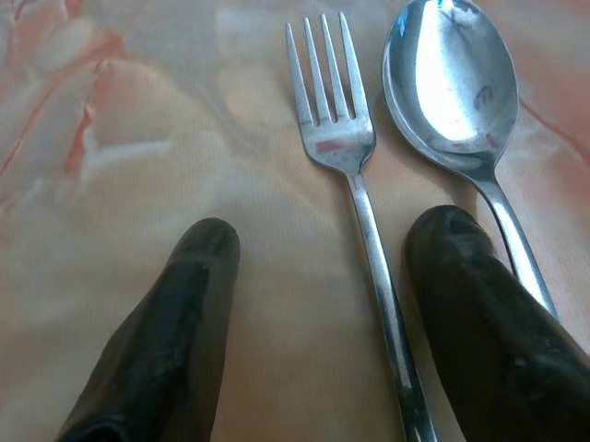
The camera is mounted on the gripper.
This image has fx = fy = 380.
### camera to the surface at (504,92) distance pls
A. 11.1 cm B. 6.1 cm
A. 11.1 cm

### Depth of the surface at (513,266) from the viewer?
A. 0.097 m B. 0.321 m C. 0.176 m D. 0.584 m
A. 0.097 m

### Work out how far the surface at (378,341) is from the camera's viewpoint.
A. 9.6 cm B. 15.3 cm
A. 9.6 cm

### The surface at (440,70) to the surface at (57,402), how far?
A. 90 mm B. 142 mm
B. 142 mm

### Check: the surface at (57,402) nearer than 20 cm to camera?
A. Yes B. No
A. Yes

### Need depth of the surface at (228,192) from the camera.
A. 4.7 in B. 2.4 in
A. 4.7 in

